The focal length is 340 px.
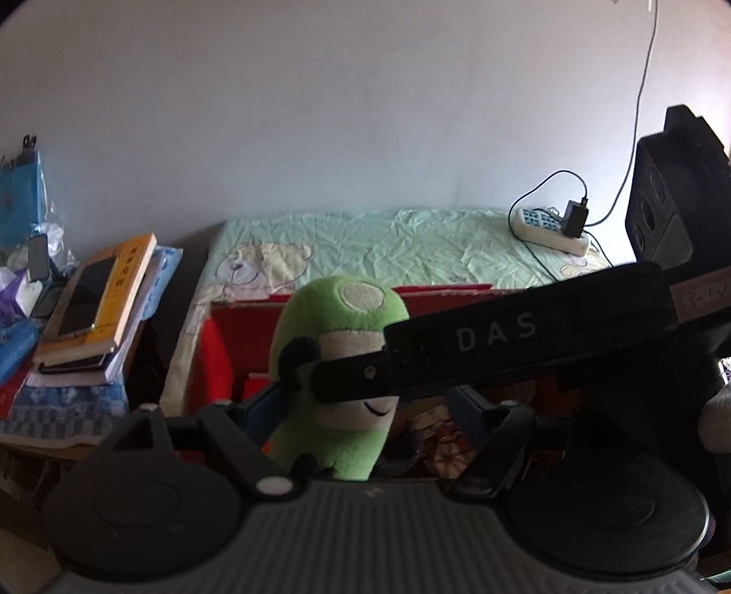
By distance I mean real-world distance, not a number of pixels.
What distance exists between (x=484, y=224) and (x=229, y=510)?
675 millimetres

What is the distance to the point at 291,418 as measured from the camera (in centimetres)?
13.5

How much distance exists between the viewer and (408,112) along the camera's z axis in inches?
21.40

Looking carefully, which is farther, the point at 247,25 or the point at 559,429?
the point at 247,25

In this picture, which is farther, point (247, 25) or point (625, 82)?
point (625, 82)

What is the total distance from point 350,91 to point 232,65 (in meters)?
0.211

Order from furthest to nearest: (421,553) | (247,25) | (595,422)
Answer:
(247,25) > (595,422) > (421,553)

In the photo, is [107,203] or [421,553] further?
[107,203]

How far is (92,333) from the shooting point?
0.319 m

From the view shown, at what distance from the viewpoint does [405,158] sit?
602 mm

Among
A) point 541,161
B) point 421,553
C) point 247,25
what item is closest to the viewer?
point 421,553

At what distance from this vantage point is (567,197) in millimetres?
717

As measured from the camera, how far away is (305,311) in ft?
0.495

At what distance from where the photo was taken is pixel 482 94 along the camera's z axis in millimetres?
534

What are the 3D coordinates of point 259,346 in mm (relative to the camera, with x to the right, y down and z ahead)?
(-98, 36, 271)

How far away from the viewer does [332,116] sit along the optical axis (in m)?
0.526

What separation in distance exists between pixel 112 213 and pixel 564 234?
35.91 inches

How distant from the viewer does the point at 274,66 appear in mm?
445

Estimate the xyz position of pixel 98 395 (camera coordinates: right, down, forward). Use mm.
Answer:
(-332, 110, 294)

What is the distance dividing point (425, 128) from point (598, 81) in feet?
1.459

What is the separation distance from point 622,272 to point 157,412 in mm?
132

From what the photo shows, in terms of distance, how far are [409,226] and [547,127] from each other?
0.385 metres

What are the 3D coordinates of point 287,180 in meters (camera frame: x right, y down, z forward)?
(-0.166, -0.228, 0.587)
